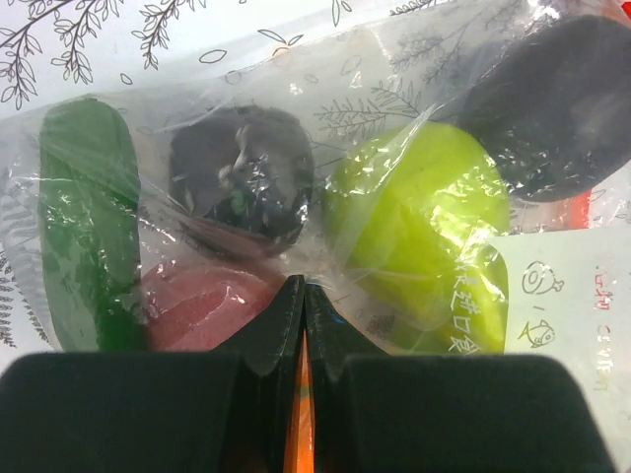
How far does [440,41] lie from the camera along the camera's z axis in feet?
0.55

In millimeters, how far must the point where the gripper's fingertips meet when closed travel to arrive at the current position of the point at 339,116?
79

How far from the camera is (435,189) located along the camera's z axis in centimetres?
12.0

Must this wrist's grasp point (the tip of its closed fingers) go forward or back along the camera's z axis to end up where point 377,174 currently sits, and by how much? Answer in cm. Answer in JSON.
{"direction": "back", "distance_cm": 2.2}

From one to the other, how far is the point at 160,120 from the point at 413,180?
0.11 m

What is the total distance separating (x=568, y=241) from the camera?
113mm

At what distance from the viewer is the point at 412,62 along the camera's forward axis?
0.554 ft

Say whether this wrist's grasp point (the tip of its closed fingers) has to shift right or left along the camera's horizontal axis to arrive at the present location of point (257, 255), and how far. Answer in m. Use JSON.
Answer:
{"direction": "left", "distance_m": 0.021}

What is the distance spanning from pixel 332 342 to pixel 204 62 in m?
0.13

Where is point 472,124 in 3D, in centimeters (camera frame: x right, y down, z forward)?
(6.1, -4.3, 14.2)

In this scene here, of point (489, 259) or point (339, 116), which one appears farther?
point (339, 116)

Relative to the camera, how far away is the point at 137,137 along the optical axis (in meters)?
0.16

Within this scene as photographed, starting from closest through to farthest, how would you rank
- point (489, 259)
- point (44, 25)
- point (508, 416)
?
1. point (508, 416)
2. point (489, 259)
3. point (44, 25)

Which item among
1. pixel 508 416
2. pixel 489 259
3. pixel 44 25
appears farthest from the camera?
pixel 44 25

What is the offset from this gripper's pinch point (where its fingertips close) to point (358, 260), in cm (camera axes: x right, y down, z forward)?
(2.0, -1.1, -0.9)

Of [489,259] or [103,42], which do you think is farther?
[103,42]

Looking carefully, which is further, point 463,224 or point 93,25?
point 93,25

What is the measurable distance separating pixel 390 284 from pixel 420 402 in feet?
0.34

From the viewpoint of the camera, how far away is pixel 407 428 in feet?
0.10

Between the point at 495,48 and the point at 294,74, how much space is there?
3.59 inches

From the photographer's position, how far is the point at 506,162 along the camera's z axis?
135 millimetres

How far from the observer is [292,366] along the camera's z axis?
75mm

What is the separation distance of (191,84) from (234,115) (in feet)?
0.07

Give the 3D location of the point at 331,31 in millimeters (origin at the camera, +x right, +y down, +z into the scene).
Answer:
(10, -87, 160)

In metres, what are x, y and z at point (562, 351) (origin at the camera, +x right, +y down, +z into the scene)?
(0.078, 0.034, 0.118)

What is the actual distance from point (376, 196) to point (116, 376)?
0.10 m

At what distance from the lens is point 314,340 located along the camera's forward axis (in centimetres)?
8.7
